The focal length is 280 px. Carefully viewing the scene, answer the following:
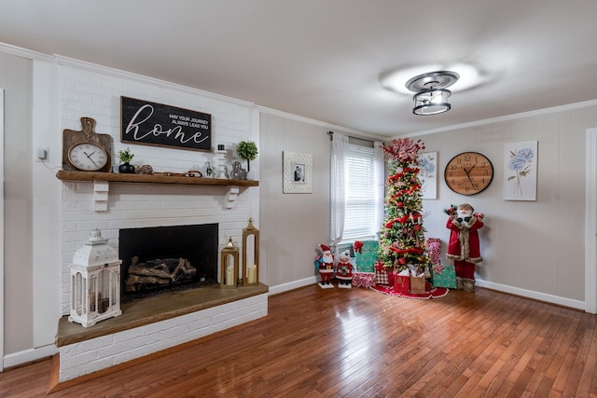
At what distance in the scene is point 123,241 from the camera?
2.65 m

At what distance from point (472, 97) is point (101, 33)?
346cm

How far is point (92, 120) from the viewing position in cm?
246

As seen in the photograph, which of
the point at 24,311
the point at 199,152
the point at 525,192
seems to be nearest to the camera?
the point at 24,311

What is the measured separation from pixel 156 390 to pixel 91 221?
1.50 metres

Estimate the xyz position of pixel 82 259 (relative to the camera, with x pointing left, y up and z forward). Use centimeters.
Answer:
(169, -47, 220)

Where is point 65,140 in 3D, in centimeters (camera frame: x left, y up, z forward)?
(193, 49, 233)

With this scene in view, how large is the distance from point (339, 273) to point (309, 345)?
1711 mm

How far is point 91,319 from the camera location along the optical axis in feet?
7.18

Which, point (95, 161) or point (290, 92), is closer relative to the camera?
point (95, 161)

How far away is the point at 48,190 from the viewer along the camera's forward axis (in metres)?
2.29

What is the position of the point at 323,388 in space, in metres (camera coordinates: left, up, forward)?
(-0.17, -1.31, 1.94)

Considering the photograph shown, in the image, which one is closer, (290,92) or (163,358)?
(163,358)

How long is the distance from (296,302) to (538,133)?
3741 mm

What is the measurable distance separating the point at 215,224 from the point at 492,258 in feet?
12.4

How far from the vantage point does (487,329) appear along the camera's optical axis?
2.82m

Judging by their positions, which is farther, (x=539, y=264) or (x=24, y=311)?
(x=539, y=264)

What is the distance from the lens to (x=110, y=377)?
6.75 ft

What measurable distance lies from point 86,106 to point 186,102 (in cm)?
87

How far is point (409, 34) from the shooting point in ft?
6.34

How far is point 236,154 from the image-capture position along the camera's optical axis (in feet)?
10.9

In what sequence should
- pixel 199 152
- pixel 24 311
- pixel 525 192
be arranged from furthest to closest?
pixel 525 192 > pixel 199 152 > pixel 24 311

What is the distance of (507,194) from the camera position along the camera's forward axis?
3.81 m
